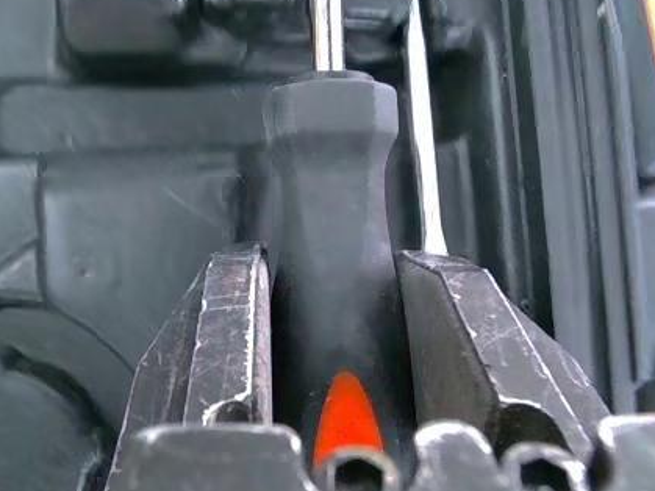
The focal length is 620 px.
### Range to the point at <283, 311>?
That's 8.9 cm.

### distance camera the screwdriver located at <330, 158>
Roughly 8.9 cm.

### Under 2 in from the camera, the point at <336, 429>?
no

